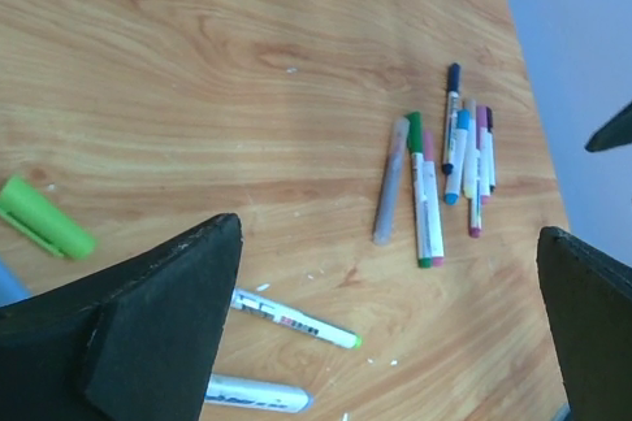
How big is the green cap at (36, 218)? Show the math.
Physical size ≈ 4.0 cm
Opposite edges: (1, 190), (84, 257)
Size in pixels = √((84 - 1)² + (257 - 190)²) = 107 px
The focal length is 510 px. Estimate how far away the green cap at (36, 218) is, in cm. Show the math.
Depth = focal length · physical size / size in pixels = 510 · 4.0 / 107 = 19.1 cm
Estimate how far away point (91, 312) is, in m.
0.078
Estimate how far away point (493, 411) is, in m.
0.449
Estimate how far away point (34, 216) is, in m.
0.198
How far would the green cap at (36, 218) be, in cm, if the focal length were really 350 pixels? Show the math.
Depth = focal length · physical size / size in pixels = 350 · 4.0 / 107 = 13.1 cm
